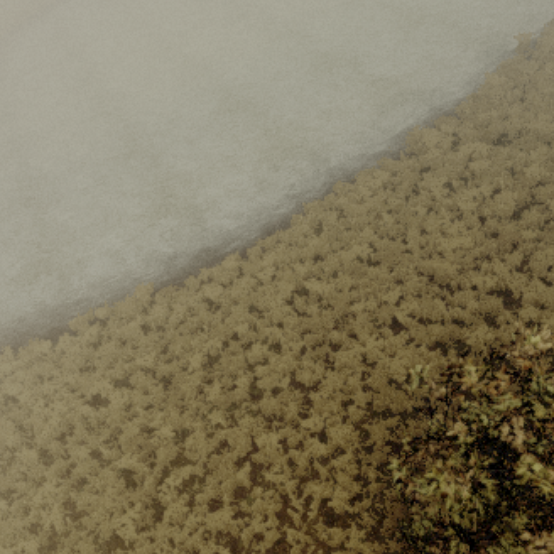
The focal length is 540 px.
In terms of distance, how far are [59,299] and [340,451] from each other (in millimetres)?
10665

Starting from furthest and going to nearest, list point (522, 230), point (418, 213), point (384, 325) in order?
point (418, 213) → point (522, 230) → point (384, 325)

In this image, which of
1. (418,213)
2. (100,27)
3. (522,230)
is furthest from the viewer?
(100,27)

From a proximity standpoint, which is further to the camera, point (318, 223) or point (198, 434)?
point (318, 223)

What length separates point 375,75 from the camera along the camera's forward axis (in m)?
24.2

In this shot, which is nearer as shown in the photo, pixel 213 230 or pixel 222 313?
pixel 222 313

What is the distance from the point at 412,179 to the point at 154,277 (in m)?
8.71

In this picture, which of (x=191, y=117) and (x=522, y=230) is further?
(x=191, y=117)

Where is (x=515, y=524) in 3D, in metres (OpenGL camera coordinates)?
(3.17, -3.32, -7.46)

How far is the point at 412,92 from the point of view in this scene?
22398 millimetres

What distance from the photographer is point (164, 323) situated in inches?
613

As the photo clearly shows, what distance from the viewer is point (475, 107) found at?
19946 millimetres

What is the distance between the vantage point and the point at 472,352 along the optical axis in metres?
12.9

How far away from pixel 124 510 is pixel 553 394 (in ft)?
30.9

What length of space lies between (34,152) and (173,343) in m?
16.3

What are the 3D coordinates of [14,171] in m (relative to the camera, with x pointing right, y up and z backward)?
(-12.37, 4.94, -24.53)

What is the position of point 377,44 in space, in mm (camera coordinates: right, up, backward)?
(4680, 11065, -26372)

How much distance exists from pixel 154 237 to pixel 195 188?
9.69ft

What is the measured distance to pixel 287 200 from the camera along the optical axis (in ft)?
61.5

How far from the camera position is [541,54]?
21274 mm

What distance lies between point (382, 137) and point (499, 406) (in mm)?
14934

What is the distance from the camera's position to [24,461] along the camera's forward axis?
12503 millimetres

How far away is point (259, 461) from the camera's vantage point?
39.3ft
